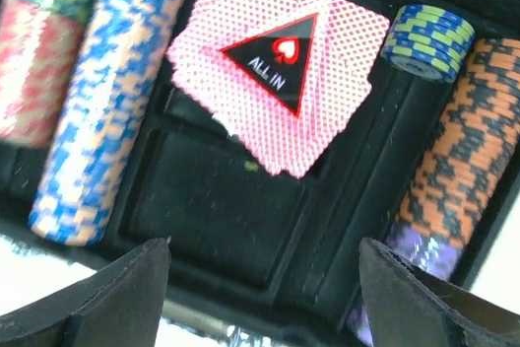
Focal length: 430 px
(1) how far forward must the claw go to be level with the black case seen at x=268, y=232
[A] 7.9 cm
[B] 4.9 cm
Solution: A
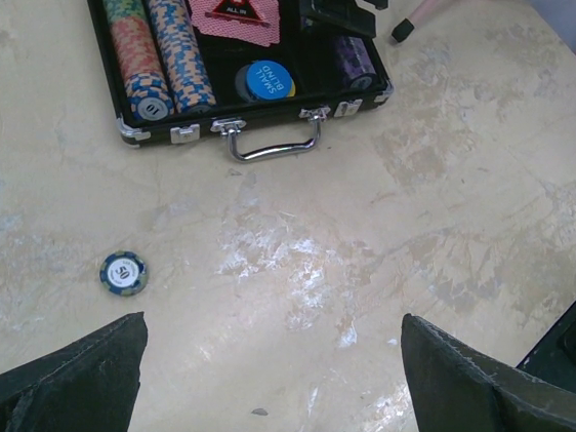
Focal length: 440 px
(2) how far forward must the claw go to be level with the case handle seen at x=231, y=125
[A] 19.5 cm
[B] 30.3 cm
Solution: B
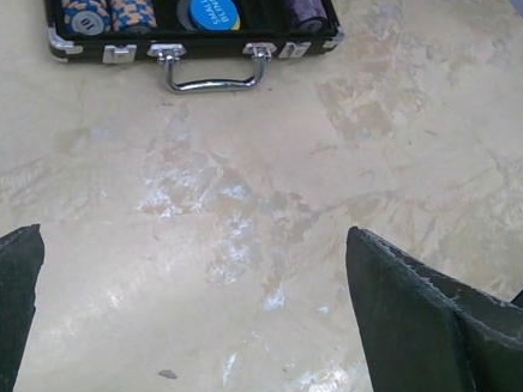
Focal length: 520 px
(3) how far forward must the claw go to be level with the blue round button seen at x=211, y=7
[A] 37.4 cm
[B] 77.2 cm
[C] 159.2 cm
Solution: A
